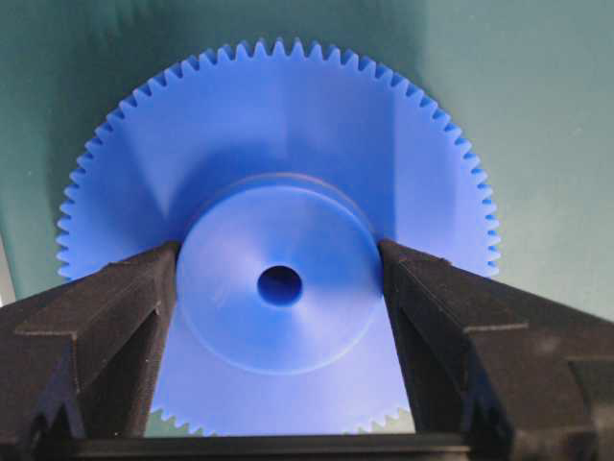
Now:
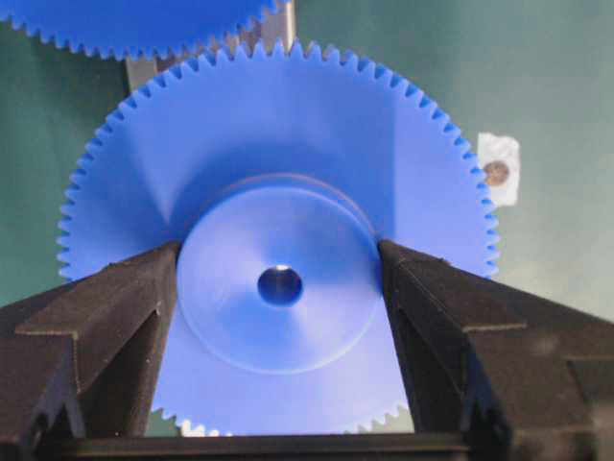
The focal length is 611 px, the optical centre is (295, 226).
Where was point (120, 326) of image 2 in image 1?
on the gripper
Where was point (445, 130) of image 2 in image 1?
moved
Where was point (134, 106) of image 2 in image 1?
moved
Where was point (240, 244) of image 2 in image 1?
moved
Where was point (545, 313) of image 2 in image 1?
on the gripper
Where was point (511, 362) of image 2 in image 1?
on the gripper
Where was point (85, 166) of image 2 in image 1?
moved
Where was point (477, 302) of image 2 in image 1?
on the gripper
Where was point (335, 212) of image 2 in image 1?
moved
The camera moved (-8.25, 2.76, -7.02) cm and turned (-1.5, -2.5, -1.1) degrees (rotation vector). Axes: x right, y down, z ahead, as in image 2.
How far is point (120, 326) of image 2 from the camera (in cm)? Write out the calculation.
In image 1: it moves with the camera, so can't triangulate
Depth ~ 12.1 cm
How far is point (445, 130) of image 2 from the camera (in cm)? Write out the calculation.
In image 1: it moved, so can't triangulate
Depth ~ 16.2 cm
